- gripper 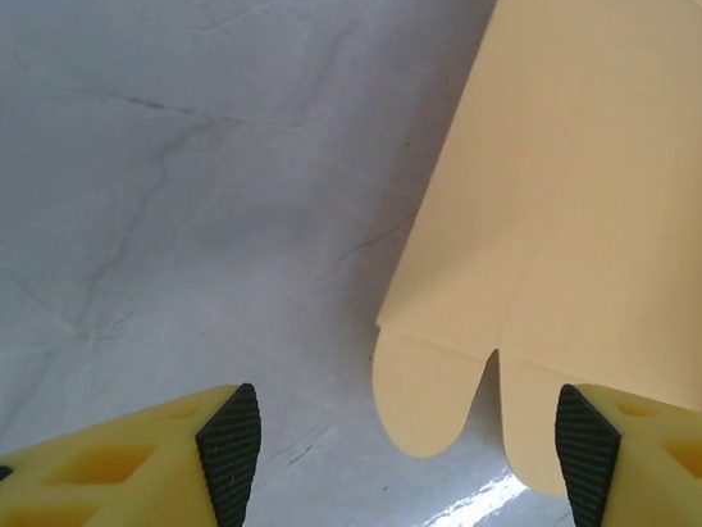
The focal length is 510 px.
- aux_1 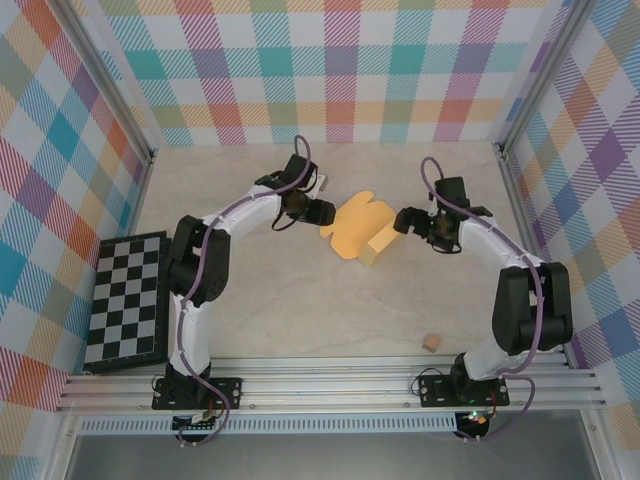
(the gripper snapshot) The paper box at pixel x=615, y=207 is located 124 millimetres from the end effector's fingertips.
